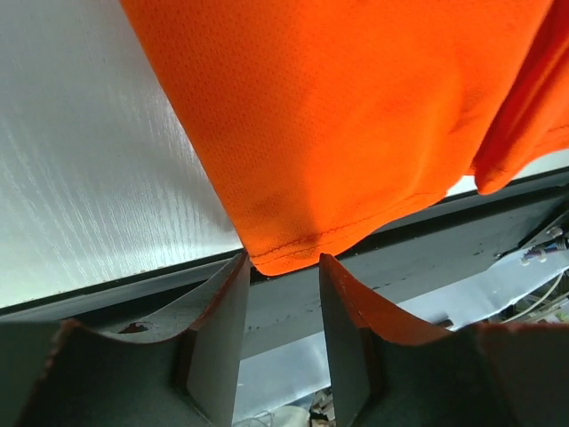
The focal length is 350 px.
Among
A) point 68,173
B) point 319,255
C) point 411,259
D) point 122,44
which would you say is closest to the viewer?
point 122,44

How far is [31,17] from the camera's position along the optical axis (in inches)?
2.51

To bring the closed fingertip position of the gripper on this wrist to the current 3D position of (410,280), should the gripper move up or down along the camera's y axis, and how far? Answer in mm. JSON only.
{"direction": "down", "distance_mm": 33}

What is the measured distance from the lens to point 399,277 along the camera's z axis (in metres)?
0.28

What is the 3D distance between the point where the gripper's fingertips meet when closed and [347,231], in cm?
3.4

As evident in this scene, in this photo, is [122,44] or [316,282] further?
[316,282]

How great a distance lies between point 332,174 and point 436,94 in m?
0.04

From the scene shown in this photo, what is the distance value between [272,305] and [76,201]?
0.14 metres

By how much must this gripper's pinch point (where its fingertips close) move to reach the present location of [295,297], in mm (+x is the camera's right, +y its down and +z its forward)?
(13, 32, 79)

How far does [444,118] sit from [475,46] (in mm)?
25

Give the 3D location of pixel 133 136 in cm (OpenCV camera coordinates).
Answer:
(-3.8, -2.2, 9.2)

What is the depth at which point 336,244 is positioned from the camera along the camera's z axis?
0.16 meters

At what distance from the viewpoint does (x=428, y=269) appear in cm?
29.0

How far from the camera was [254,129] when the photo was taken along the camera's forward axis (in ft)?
0.32

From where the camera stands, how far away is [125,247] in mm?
128

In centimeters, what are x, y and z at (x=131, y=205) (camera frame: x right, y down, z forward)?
(-4.7, -0.5, 11.2)

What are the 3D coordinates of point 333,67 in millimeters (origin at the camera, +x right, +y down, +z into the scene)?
(14, -40, 89)

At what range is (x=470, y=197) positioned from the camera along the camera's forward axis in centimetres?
22.6

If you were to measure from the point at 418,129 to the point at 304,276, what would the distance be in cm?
11.4

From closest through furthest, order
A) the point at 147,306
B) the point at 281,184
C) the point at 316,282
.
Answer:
the point at 281,184
the point at 147,306
the point at 316,282

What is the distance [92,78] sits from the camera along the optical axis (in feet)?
0.25

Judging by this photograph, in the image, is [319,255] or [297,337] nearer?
[319,255]

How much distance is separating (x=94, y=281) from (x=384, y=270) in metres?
0.19

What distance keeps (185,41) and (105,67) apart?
0.061 ft

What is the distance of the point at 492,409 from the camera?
0.03 meters

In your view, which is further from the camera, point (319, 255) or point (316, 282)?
point (316, 282)

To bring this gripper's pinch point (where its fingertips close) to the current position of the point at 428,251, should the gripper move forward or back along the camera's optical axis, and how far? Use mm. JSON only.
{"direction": "forward", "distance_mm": 107}
